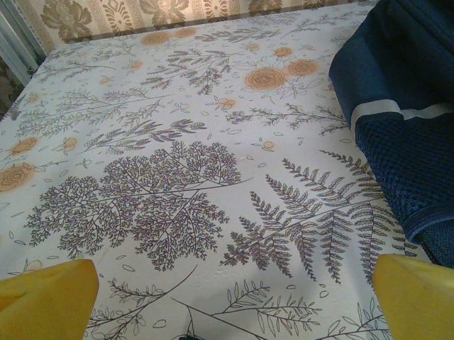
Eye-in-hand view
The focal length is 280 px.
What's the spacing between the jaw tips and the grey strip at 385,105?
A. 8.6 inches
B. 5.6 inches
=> B. 5.6 inches
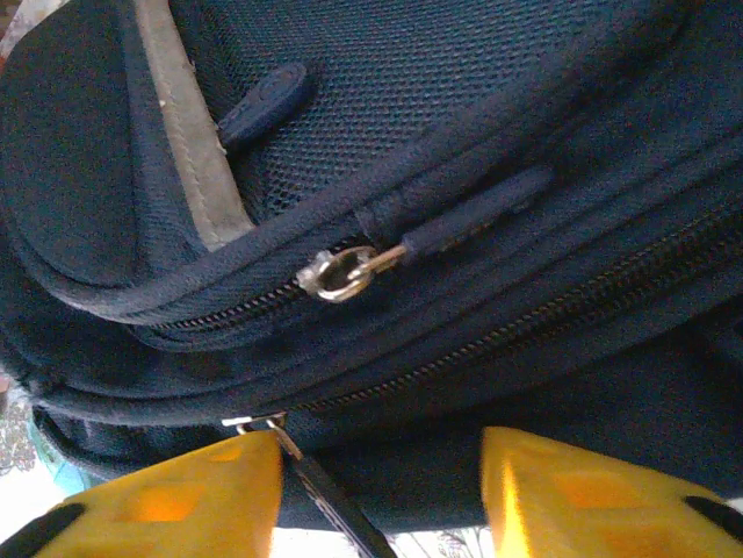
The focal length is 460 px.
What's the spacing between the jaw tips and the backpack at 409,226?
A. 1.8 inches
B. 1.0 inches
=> A. 1.8 inches
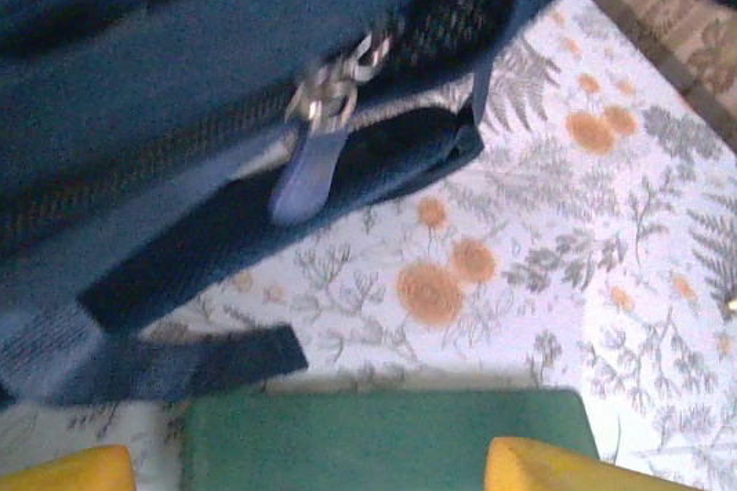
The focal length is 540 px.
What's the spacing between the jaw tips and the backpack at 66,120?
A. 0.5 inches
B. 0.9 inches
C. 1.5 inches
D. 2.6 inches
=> D. 2.6 inches
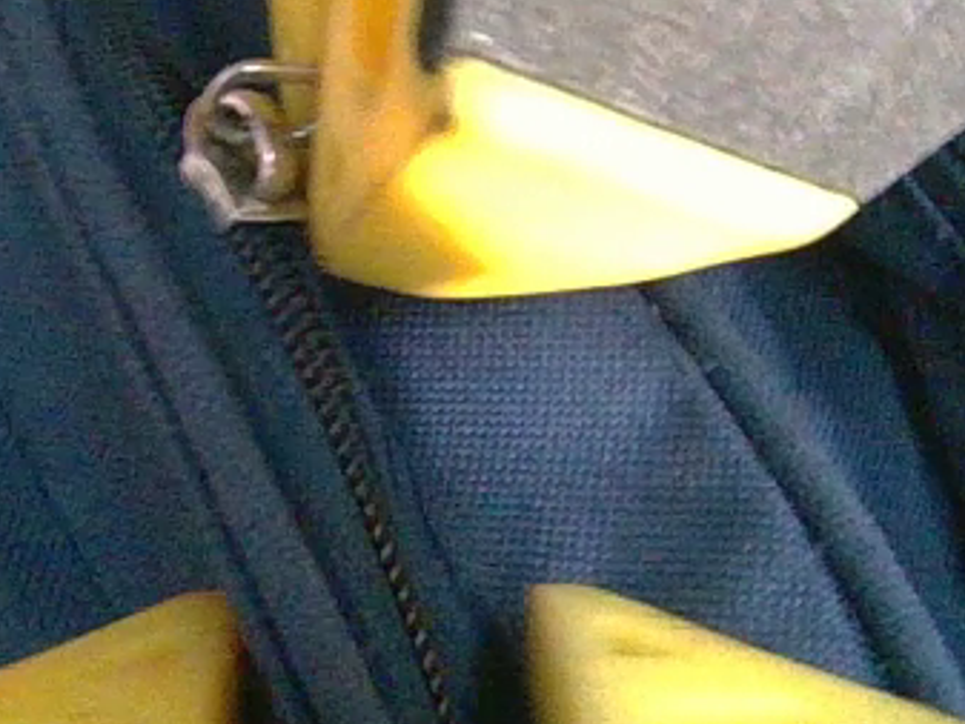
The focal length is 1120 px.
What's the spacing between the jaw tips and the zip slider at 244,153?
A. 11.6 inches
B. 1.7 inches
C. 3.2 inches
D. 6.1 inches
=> B. 1.7 inches
